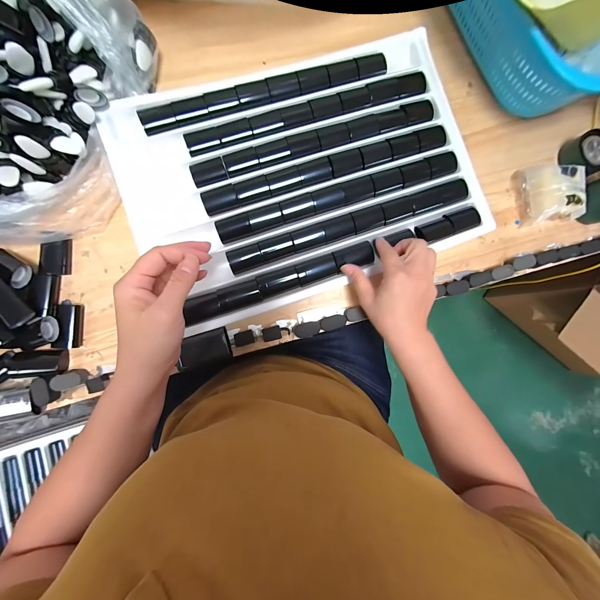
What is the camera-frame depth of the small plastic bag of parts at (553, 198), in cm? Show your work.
Opposite edges: (512, 186), (586, 186)
Physical size parallel to the image plane ≈ 11.5 cm
Size in the image = 586 - 512 = 74 px
Focal length ≈ 260 px
Depth = focal length * physical size / size in the image = 260 * 11.5 / 74 = 40.4 cm
